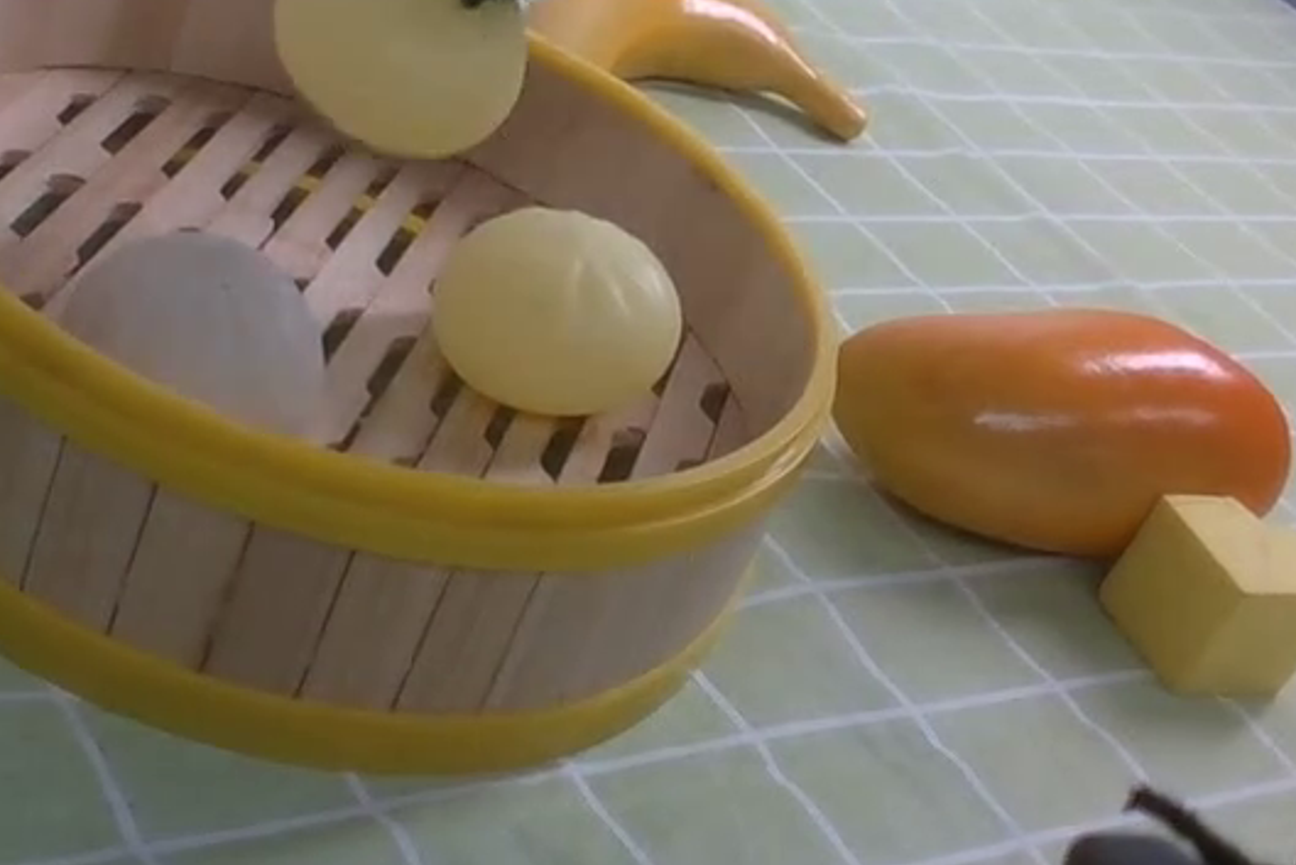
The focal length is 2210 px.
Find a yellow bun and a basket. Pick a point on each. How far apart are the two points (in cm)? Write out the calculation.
Yellow bun: pixel (562, 324), depth ≈ 45.6 cm
Basket: pixel (422, 594), depth ≈ 38.5 cm
Gap in the image plane ≈ 5.9 cm
Depth gap = 45.6 - 38.5 = 7.1 cm
Distance = √(gap in the image plane² + depth gap²) = √(5.9² + 7.1²) = 9.2 cm
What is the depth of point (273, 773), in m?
0.400
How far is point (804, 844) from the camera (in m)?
0.433
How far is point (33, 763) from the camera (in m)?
0.382
